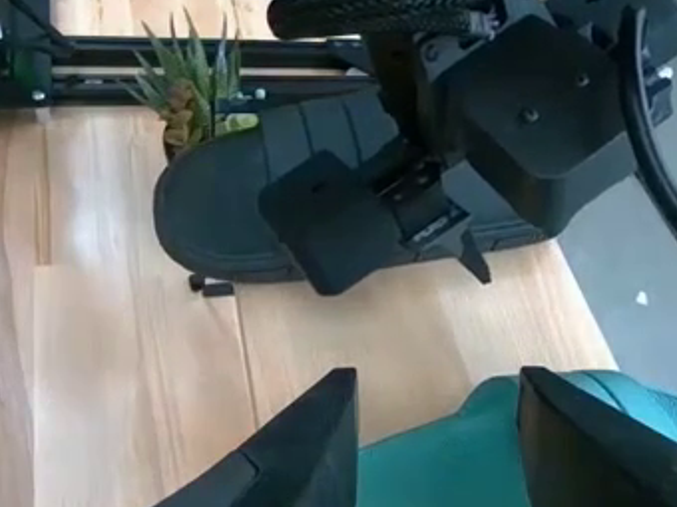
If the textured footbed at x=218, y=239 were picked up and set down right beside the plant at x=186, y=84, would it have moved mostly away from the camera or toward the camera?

away from the camera

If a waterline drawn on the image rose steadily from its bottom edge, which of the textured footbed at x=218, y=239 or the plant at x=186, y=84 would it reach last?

the plant

